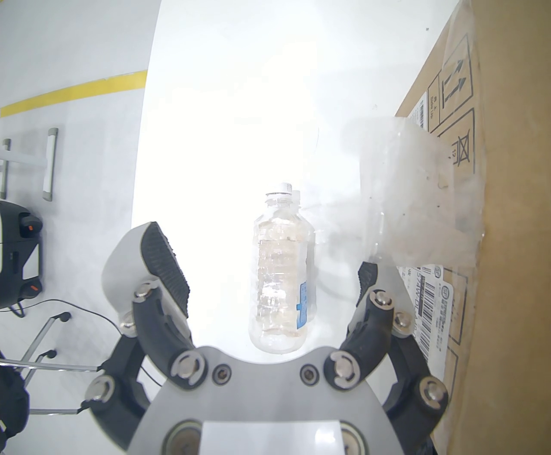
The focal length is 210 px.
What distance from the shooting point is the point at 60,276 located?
119.9 centimetres

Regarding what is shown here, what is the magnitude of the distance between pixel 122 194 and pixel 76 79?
853mm

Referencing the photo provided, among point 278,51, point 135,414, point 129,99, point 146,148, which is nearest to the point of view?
point 135,414

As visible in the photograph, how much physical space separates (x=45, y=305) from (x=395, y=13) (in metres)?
2.067

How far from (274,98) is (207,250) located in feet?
0.727

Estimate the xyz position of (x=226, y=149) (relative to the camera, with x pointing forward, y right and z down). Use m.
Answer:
(0.281, -0.057, -0.110)

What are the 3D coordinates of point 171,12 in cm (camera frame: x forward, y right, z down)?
(30.0, -15.5, -34.7)

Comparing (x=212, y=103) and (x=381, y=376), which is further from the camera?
(x=212, y=103)

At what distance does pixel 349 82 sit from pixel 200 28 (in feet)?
0.783

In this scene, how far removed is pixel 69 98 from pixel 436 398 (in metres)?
1.905

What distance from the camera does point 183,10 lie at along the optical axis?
0.294m

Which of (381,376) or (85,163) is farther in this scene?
(85,163)

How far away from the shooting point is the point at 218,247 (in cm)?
28.8

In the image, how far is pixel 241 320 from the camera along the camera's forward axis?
0.924ft

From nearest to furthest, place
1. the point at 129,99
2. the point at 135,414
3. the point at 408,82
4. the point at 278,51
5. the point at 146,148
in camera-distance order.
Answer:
the point at 135,414, the point at 408,82, the point at 278,51, the point at 146,148, the point at 129,99

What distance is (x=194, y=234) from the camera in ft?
0.978

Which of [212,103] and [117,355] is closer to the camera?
[117,355]

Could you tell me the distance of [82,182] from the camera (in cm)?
112.8

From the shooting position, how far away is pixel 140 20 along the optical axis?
1037 mm

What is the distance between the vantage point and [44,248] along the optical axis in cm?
122.2

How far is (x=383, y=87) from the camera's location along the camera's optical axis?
226 millimetres

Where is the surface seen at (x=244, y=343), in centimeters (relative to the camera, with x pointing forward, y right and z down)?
(28.1, -3.2, 15.7)

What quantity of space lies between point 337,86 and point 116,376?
0.313m
